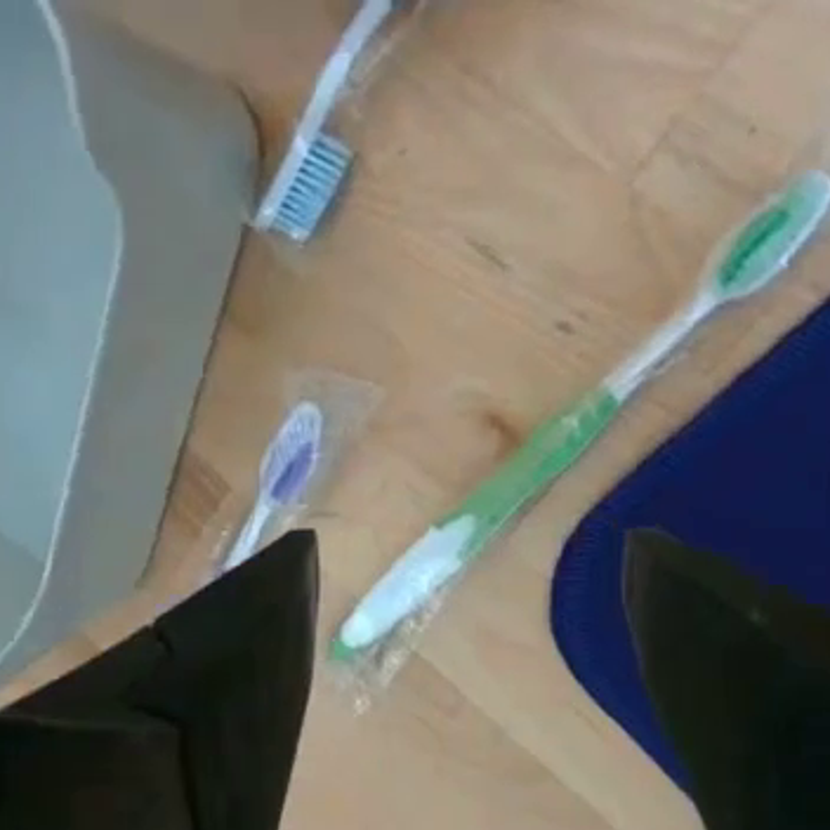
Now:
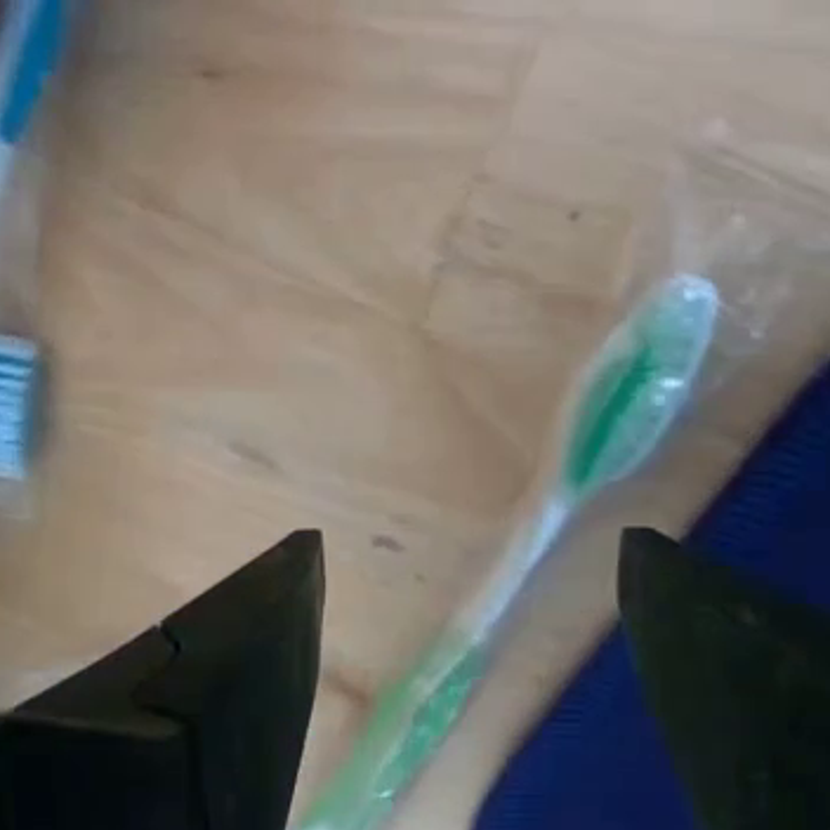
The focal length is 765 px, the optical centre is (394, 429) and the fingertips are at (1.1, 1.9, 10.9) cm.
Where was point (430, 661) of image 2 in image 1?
[575, 409]
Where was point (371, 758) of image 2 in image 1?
[514, 473]
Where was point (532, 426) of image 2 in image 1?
[685, 263]
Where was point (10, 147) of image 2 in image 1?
[391, 7]
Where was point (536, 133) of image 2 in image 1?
[742, 72]
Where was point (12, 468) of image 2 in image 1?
[306, 233]
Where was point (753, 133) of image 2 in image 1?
out of view
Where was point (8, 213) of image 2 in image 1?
[370, 53]
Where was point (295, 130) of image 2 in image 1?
[585, 42]
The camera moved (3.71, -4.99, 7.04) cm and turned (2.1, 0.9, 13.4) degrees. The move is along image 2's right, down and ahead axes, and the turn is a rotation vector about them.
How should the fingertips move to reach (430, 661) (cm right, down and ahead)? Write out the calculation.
Match in image 1: (575, 409)
Lens distortion: small
Without the rotation = (575, 409) rotated by (-2.1, -0.9, -13.4) degrees = (556, 397)
Parallax in y = 397 − 661 = -264 px
Pixels from centre = 397 − 429 = -32 px
Depth = (focal length × move down − pixels from centre × move ahead) ÷ parallax = (765 × (-4.99) − (-32) × 7.04) ÷ (-264) = (-3817.35 − (-225.28)) ÷ (-264) = -3592.07 ÷ (-264) = 13.6 cm
Right of the camera = (x − centre x) × depth ÷ focal length = (430 − 394) × 13.6 ÷ 765 = 0.6 cm
Down from the camera = (y − centre y) × depth ÷ focal length = (661 − 429) × 13.6 ÷ 765 = 4.1 cm
Offset = (right, down, depth) − fingertips = (0.6, 4.1, 13.6) − (1.1, 1.9, 10.9) = (-0.5, 2.2, 2.7) cm
Would closing now pinch that exact spot? no
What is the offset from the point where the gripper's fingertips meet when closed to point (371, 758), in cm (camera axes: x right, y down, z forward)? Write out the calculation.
Match in image 1: (514, 473)
Lens distortion: small
Without the rotation = (514, 473) rotated by (-2.1, -0.9, -13.4) degrees = (512, 473)
Parallax in y = 473 − 758 = -285 px
Pixels from centre = 473 − 429 = 44 px
Depth = (focal length × move down − pixels from centre × move ahead) ÷ parallax = (765 × (-4.99) − 44 × 7.04) ÷ (-285) = (-3817.35 − 309.76) ÷ (-285) = -4127.11 ÷ (-285) = 14.5 cm
Right of the camera = (x − centre x) × depth ÷ focal length = (371 − 394) × 14.5 ÷ 765 = -0.4 cm
Down from the camera = (y − centre y) × depth ÷ focal length = (758 − 429) × 14.5 ÷ 765 = 6.2 cm
Offset = (right, down, depth) − fingertips = (-0.4, 6.2, 14.5) − (1.1, 1.9, 10.9) = (-1.5, 4.3, 3.6) cm
Would closing now pinch that exact spot? no
